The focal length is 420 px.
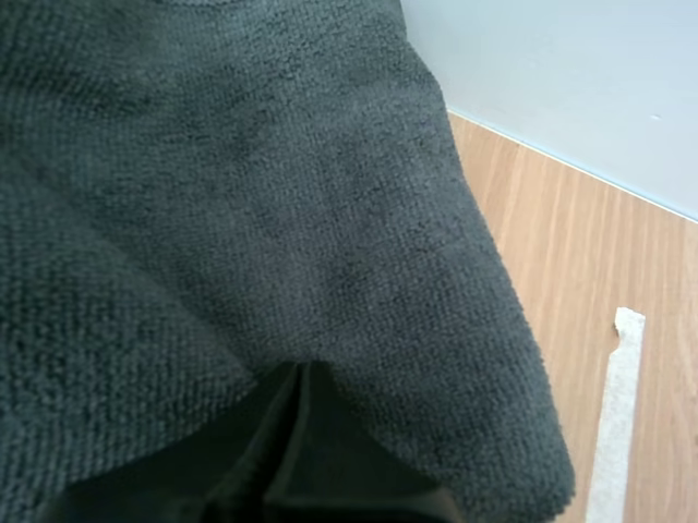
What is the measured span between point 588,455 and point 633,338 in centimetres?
4.9

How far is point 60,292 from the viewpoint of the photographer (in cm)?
9.0

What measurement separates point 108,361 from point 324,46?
4.38 inches

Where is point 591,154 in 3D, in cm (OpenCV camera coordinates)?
(10.2, -4.8, 18.0)

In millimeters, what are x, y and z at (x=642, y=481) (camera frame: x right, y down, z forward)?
(94, 70, 136)

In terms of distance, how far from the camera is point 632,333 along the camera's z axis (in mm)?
157

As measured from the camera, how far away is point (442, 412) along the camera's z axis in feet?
0.320

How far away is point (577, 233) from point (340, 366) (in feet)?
0.392

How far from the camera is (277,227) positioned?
123 mm

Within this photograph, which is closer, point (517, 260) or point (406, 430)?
point (406, 430)

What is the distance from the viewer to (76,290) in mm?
92

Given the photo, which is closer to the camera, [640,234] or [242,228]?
[242,228]

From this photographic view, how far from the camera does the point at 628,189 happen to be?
18.7cm

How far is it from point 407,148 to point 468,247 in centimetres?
3.5

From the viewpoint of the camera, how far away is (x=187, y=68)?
13.7 cm

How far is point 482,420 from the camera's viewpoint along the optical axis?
0.094 meters

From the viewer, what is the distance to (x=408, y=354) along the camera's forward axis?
10.4 cm

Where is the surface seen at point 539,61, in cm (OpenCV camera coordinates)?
(7.0, -7.7, 15.7)

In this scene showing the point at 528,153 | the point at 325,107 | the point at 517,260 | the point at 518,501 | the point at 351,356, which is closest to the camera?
the point at 518,501

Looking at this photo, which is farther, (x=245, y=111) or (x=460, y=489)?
(x=245, y=111)

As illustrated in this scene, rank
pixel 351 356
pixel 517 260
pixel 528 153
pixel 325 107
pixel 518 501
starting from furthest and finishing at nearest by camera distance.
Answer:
pixel 528 153 → pixel 517 260 → pixel 325 107 → pixel 351 356 → pixel 518 501

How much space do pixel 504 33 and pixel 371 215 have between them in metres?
0.094
